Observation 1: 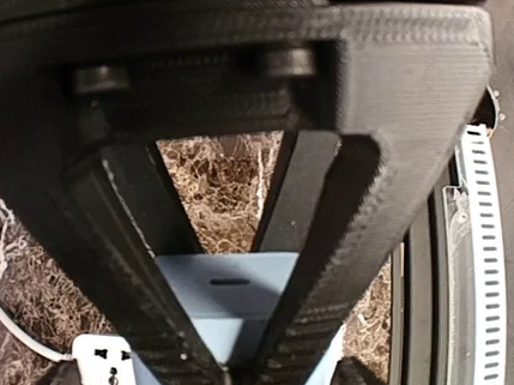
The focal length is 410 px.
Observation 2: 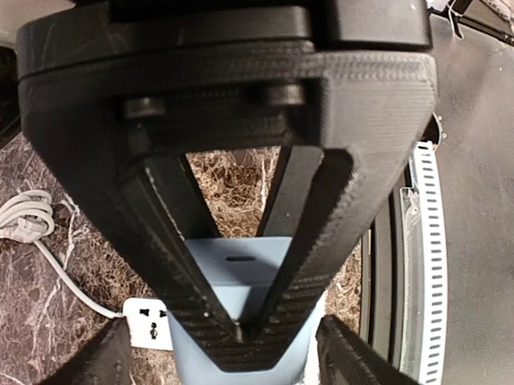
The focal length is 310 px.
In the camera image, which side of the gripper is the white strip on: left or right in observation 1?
right

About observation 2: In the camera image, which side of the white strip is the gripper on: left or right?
left

